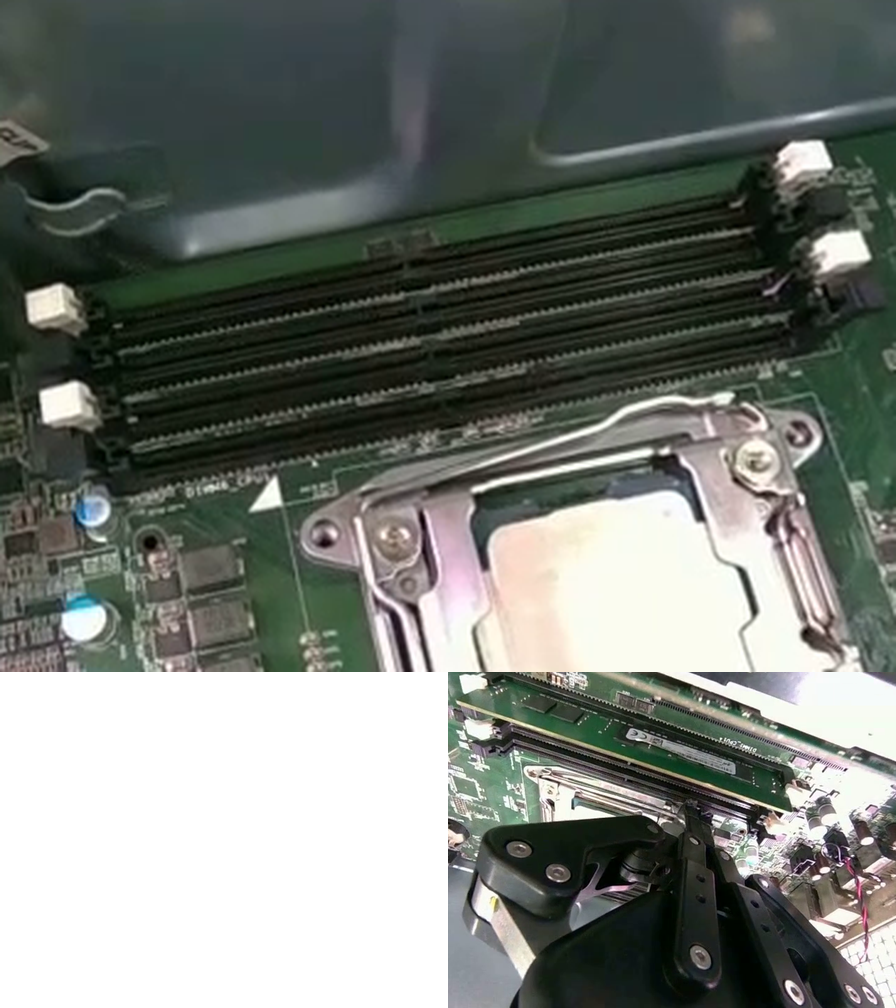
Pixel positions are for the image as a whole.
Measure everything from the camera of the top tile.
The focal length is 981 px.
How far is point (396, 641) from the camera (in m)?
0.17
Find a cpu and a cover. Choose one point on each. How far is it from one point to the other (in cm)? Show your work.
Cpu: at (633, 620), depth ≈ 17.1 cm
Cover: at (410, 598), depth ≈ 17.7 cm
Offset across the image ≈ 3.9 cm
Depth offset = 17.7 - 17.1 = 0.6 cm
Distance = sqrt(offset across the image^2 + depth offset^2) = sqrt(3.9^2 + 0.6^2) = 3.9 cm
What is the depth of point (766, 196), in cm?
19.4
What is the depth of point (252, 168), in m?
0.18
